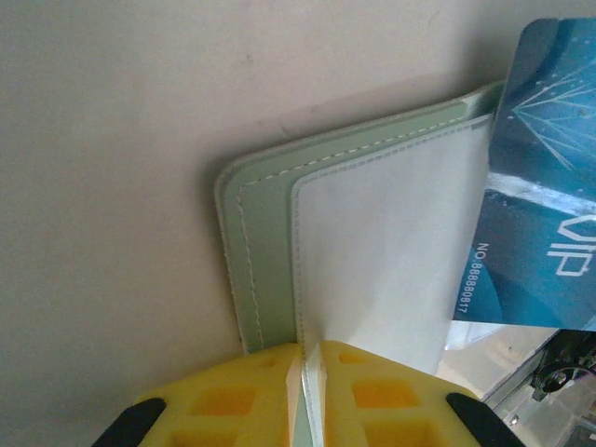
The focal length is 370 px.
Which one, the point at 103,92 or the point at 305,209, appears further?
the point at 305,209

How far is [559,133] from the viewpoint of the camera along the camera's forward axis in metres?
0.084

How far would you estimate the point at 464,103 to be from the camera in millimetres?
86

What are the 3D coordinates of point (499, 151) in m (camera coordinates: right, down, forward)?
(0.050, -0.018, 0.090)

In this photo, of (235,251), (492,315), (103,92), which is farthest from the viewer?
(492,315)

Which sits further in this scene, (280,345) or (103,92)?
(280,345)

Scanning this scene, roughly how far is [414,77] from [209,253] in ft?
0.189

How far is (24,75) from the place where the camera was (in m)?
0.043

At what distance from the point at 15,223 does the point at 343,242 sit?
6.0 cm

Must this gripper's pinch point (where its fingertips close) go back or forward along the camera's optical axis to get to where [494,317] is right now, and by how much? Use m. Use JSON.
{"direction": "forward", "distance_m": 0.026}

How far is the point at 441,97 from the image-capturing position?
0.088 meters

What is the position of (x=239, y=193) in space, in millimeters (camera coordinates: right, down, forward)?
(-10, -5, 64)

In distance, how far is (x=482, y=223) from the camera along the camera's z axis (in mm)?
103

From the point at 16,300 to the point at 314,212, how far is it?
0.169ft

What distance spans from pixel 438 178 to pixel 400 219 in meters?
0.014

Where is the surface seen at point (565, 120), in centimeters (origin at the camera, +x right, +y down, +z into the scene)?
(6.0, -2.3, 8.2)

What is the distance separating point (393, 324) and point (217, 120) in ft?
0.273

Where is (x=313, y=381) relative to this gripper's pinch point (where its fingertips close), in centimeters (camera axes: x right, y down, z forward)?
(0.3, 0.9, 0.7)

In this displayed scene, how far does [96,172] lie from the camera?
0.170ft

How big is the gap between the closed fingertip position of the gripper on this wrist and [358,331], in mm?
18

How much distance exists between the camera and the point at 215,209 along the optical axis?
0.214 ft

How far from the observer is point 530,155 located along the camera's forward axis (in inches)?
3.47

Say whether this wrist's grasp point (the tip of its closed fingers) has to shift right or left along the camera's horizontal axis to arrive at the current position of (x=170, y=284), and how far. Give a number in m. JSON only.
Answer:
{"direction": "left", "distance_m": 0.025}

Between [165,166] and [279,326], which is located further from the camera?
[279,326]

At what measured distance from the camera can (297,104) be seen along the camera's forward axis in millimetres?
66

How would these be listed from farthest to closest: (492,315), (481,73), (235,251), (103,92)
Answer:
1. (492,315)
2. (481,73)
3. (235,251)
4. (103,92)

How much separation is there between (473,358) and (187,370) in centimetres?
15.7
